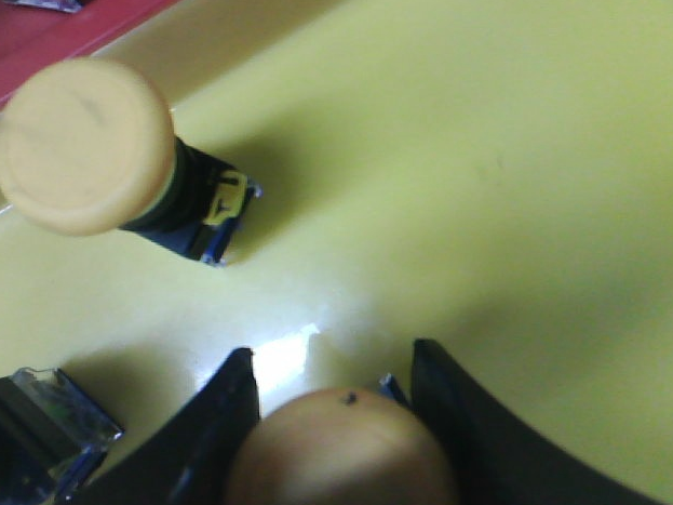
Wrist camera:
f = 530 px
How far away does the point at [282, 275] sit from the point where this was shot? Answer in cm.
I'd say 18 cm.

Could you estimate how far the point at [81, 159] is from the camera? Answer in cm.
Close to 11 cm.

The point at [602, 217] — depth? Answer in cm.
The camera is 17 cm from the point at [602, 217].

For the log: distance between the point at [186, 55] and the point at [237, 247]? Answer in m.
roughly 0.07 m

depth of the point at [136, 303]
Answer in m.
Its depth is about 0.18 m.

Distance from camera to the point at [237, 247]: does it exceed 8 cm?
Yes.

